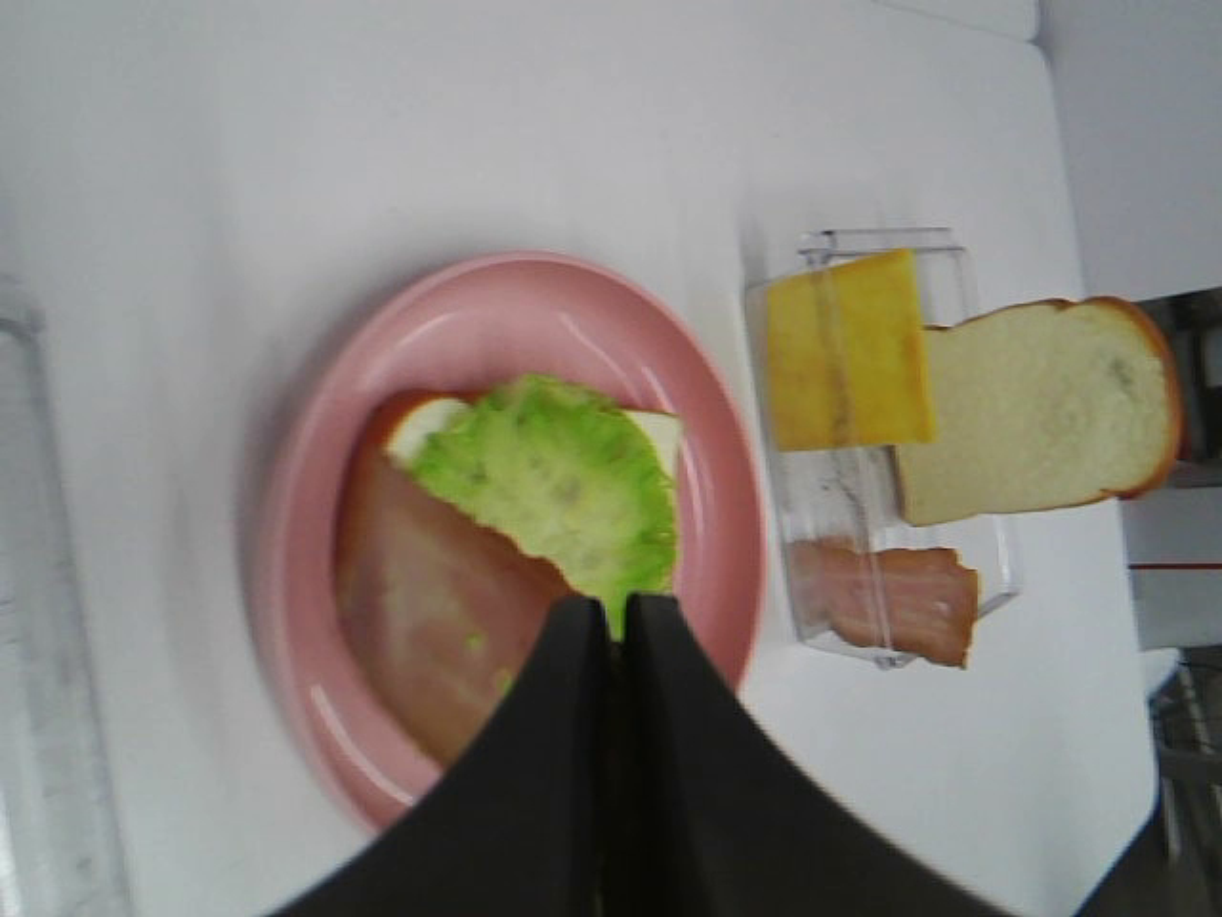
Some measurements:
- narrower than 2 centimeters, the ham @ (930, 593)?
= No
